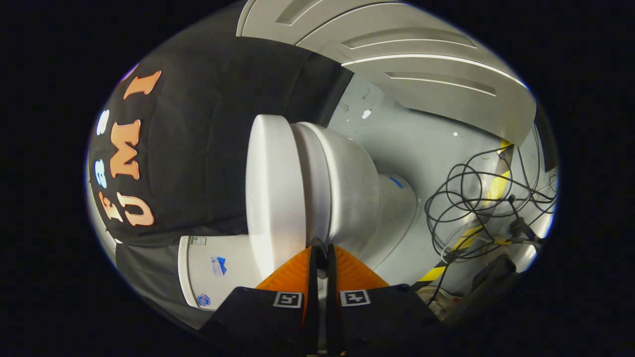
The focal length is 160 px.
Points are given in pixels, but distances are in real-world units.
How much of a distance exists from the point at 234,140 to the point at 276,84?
427 millimetres

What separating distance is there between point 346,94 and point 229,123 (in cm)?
65.8

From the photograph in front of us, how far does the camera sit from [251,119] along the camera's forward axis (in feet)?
2.509

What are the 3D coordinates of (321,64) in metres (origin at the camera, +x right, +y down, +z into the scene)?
(0.000, -0.817, 0.696)

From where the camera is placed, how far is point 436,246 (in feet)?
1.109

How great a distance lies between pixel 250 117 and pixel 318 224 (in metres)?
0.854

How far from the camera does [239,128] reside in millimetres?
763

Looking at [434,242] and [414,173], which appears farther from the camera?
[414,173]

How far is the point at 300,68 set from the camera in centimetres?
67.5

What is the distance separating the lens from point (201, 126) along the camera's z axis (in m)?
0.629

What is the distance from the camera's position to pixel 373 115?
61.3 centimetres

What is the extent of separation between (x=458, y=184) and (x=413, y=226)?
0.199 meters

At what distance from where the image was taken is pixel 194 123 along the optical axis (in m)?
0.594

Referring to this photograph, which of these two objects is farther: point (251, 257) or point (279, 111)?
point (279, 111)

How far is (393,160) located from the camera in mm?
533

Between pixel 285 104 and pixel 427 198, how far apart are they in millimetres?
862

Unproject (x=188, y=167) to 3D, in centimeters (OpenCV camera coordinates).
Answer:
(-77.9, -11.7, 71.2)

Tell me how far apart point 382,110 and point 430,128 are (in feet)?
0.817

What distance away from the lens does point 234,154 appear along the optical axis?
2.762 feet

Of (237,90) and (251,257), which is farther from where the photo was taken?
(237,90)

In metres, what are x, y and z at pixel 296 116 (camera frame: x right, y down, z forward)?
(-0.145, -0.468, 0.883)

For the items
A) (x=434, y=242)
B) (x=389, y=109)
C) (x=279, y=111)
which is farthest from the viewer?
(x=279, y=111)

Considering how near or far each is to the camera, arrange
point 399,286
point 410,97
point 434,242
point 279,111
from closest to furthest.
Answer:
point 399,286
point 410,97
point 434,242
point 279,111
